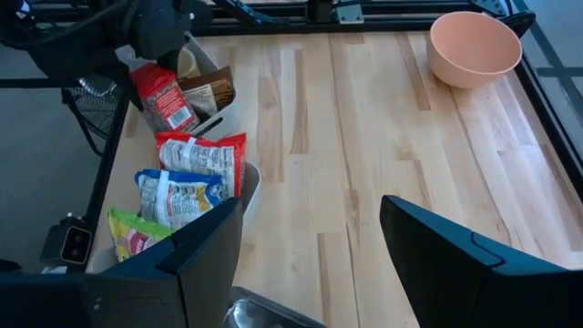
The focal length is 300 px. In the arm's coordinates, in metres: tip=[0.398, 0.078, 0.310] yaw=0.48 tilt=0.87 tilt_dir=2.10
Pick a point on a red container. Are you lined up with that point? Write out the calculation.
Red container: at (165, 98)
Where the gripper would land if lowered vertically: (312, 294)
Error right in the image ≈ -0.173 m
Error up in the image ≈ 0.207 m
Image right, in the arm's axes = (cos(yaw), sin(yaw)) = (cos(0.48), sin(0.48)) = (0.887, 0.462)
Image up, in the arm's axes = (-sin(yaw), cos(yaw)) = (-0.462, 0.887)
Move = error right × image right + error up × image up = -0.173 × (0.887, 0.462) + 0.207 × (-0.462, 0.887) = (-0.249, 0.104) m
Goal = tip + move = (0.398, 0.078) + (-0.249, 0.104) = (0.149, 0.182) m
Length of the move = √((-0.249)² + 0.104²) = 0.270 m
Lined up (within 0.02 m)? 0.270 ≥ 0.02, so no
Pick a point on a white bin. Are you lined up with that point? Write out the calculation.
White bin: at (250, 186)
Where the gripper would land if lowered vertically: (312, 294)
Error right in the image ≈ -0.078 m
Error up in the image ≈ 0.129 m
Image right, in the arm's axes = (cos(yaw), sin(yaw)) = (cos(0.48), sin(0.48)) = (0.887, 0.462)
Image up, in the arm's axes = (-sin(yaw), cos(yaw)) = (-0.462, 0.887)
Move = error right × image right + error up × image up = -0.078 × (0.887, 0.462) + 0.129 × (-0.462, 0.887) = (-0.129, 0.078) m
Goal = tip + move = (0.398, 0.078) + (-0.129, 0.078) = (0.269, 0.156) m
Length of the move = √((-0.129)² + 0.078²) = 0.151 m
Lined up (within 0.02 m)? 0.151 ≥ 0.02, so no
